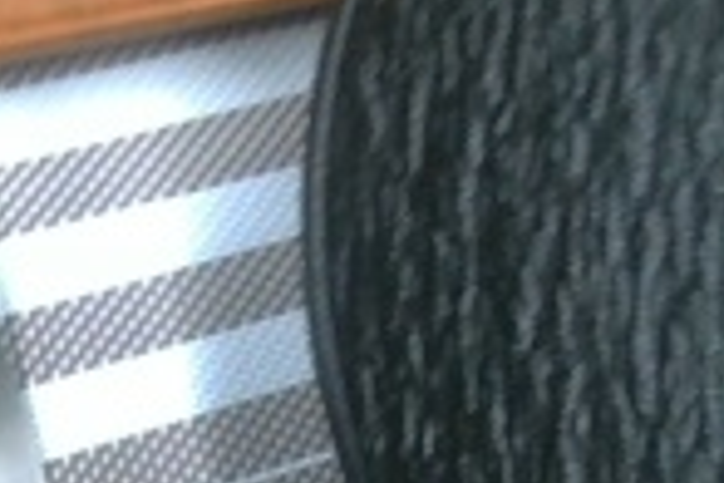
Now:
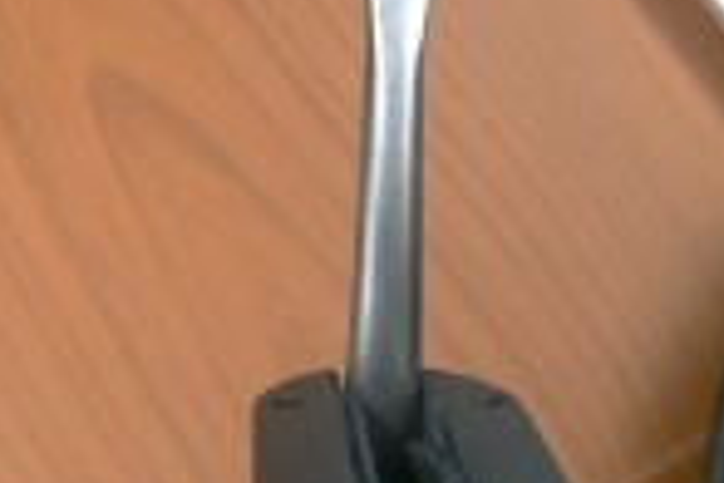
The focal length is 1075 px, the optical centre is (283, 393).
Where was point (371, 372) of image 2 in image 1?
moved
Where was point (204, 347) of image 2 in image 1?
out of view
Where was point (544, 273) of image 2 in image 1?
out of view
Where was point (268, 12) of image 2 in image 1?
out of view
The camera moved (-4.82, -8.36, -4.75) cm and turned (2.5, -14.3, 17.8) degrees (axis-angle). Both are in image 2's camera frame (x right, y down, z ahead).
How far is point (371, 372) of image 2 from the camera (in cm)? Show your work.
Match in image 1: it moved, so can't triangulate
Estimated depth ≈ 9.8 cm
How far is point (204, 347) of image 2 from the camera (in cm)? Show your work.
Match in image 1: out of view, so can't triangulate
Estimated depth ≈ 23.4 cm
